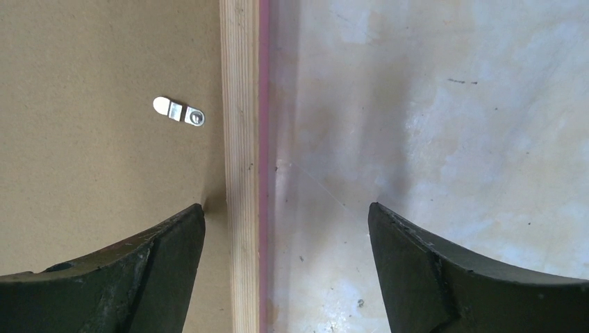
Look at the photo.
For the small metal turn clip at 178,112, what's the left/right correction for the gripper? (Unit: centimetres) Left: 5.2 centimetres.
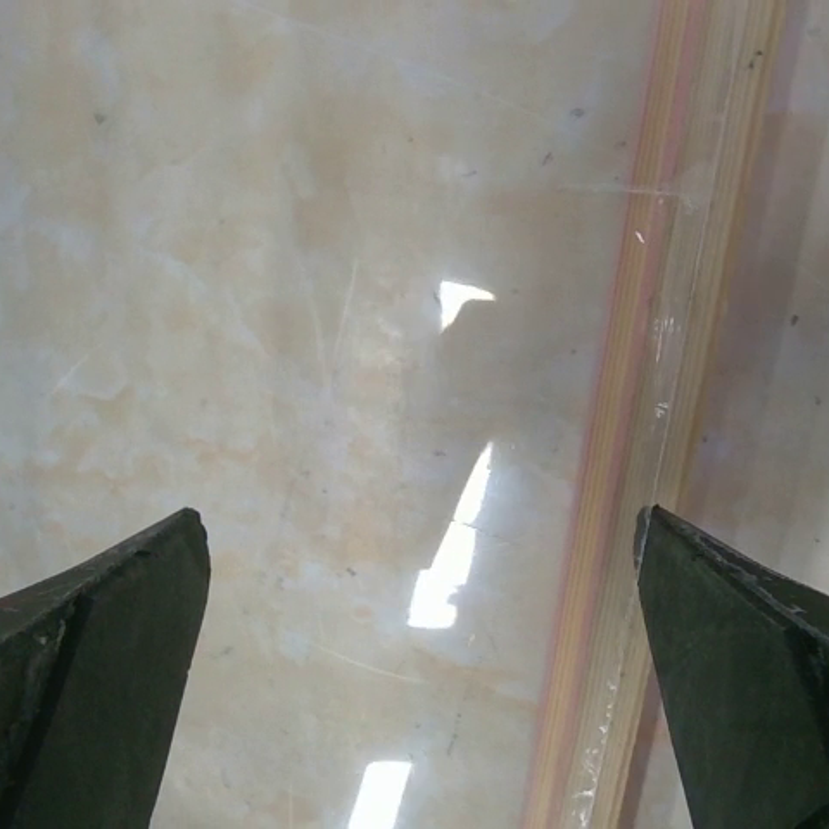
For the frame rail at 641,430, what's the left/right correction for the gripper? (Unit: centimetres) Right: 5.1 centimetres.
